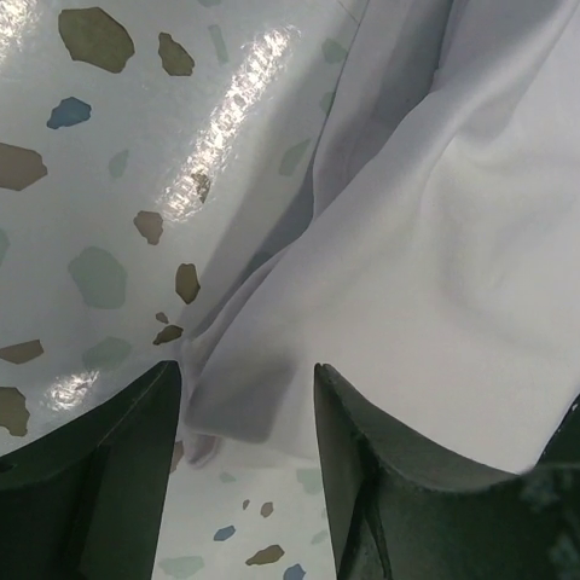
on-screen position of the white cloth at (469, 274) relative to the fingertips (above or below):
above
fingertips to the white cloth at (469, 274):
0.080 meters
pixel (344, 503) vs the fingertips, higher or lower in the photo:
lower
